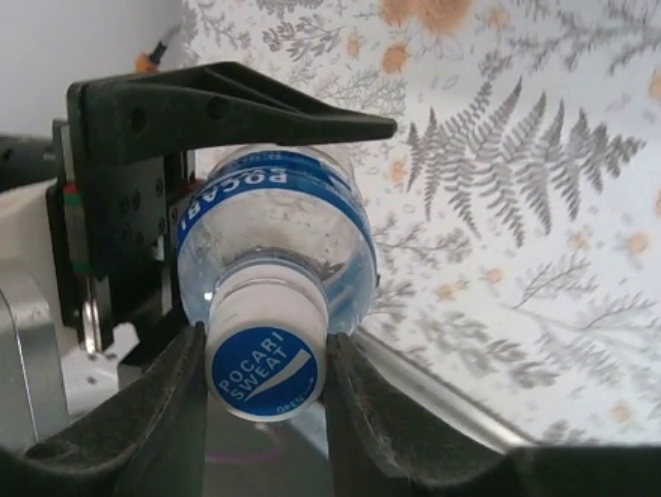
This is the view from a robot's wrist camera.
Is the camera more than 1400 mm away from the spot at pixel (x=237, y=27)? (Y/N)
N
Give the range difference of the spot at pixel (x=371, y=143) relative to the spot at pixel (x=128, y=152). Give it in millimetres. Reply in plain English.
It's 297 mm deeper.
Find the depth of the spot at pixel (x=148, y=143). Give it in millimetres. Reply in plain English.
I'd say 175 mm.
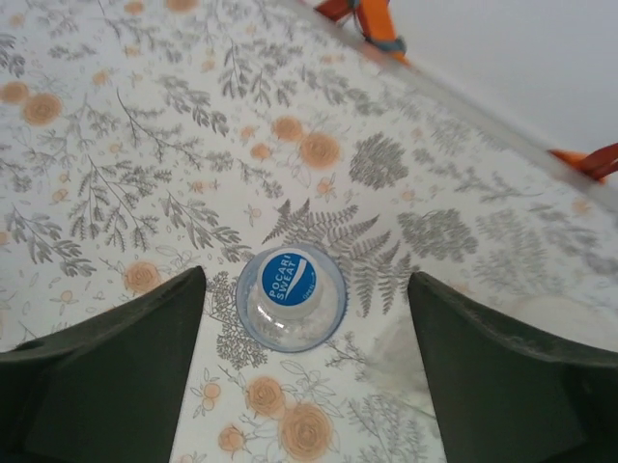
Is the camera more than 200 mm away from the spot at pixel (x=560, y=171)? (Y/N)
Y
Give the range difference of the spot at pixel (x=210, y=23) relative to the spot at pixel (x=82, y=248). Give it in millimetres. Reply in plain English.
It's 98 mm deeper.
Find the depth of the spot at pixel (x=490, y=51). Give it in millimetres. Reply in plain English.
I'd say 369 mm.
